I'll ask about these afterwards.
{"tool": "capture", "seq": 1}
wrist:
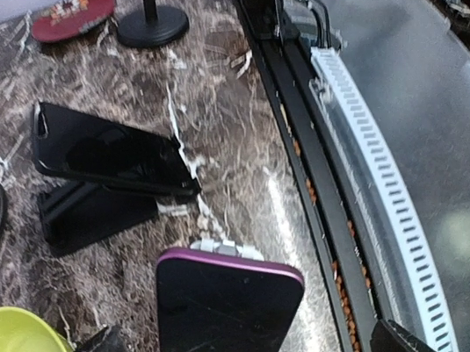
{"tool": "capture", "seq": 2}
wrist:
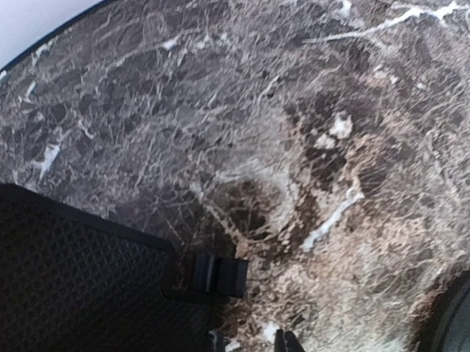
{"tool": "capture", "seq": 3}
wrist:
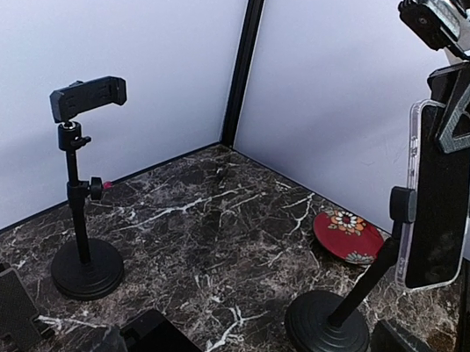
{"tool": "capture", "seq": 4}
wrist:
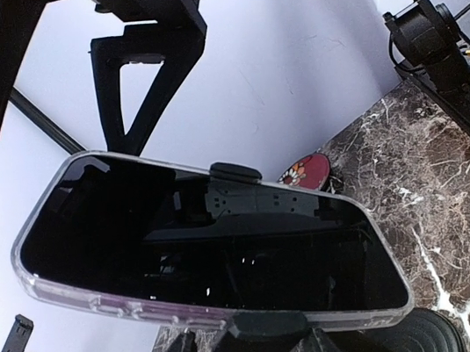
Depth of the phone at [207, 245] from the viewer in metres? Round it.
0.11 metres
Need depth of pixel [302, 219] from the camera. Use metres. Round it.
0.13 metres
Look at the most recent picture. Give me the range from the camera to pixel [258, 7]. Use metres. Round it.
0.53 metres
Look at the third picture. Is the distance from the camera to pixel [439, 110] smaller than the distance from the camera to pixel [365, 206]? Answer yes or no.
Yes
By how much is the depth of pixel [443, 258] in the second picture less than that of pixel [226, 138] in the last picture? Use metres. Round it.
0.58 metres
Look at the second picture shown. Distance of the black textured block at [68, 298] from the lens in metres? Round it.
0.07 metres
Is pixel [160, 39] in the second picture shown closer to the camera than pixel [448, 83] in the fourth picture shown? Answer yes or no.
Yes
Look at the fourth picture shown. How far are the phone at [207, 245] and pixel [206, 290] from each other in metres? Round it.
0.02 metres
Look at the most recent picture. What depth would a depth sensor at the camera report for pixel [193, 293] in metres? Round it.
0.09 metres
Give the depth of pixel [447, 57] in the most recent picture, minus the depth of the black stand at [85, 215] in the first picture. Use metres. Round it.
0.04 metres
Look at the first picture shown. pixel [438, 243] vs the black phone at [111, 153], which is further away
Pixel [438, 243]
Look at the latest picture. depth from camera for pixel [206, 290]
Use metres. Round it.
0.09 metres
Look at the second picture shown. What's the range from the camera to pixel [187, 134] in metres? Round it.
0.15 metres
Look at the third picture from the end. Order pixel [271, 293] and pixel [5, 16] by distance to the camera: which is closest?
Pixel [271, 293]
